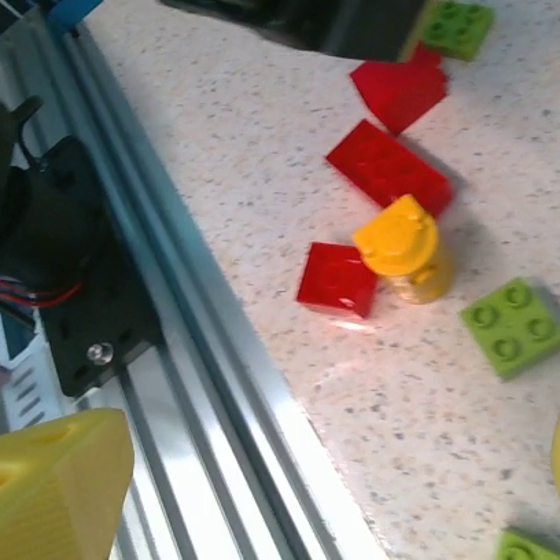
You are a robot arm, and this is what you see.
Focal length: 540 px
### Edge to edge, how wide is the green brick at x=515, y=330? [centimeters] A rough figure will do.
3 cm

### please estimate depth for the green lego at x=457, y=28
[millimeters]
305 mm

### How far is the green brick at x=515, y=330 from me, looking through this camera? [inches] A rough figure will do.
9 in

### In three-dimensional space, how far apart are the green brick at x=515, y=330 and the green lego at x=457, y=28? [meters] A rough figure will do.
0.18 m

